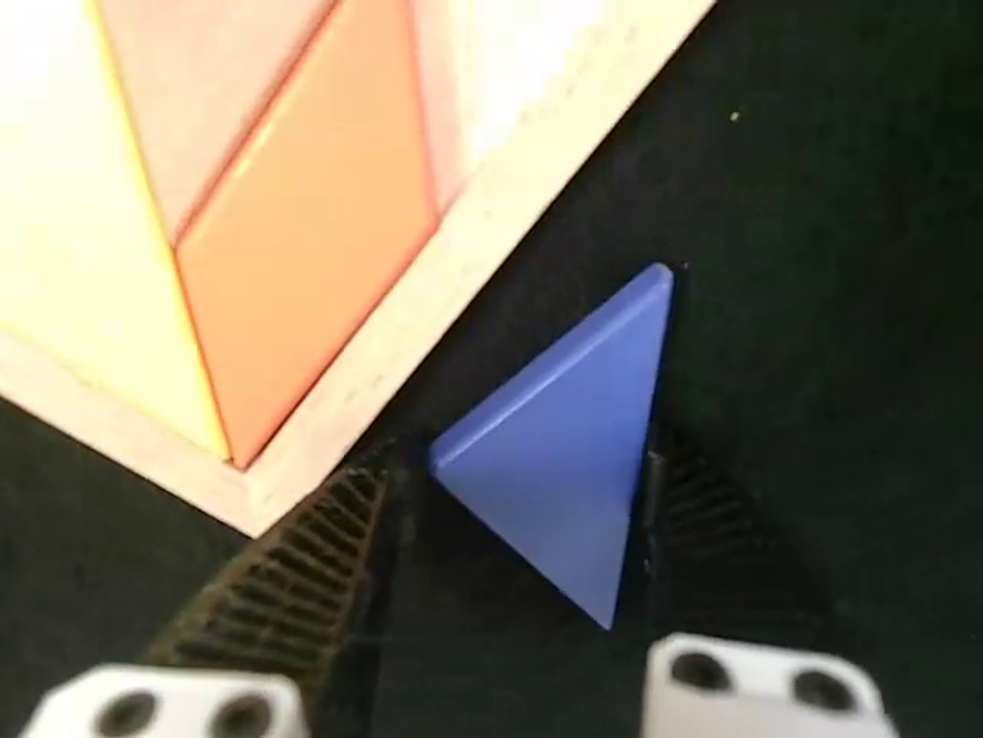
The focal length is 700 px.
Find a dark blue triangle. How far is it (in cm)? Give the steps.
Pixel: (567, 446)
Endpoints: (465, 414), (647, 449)
Span in the image = √((647 − 465)² + (449 − 414)²) = 185 px
Real span ≈ 3.1 cm
Distance = focal length × real span / span in the image = 700 × 3.1 / 185 = 11.7 cm
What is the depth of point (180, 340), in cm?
10.6
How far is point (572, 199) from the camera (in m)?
0.102
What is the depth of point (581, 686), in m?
0.142
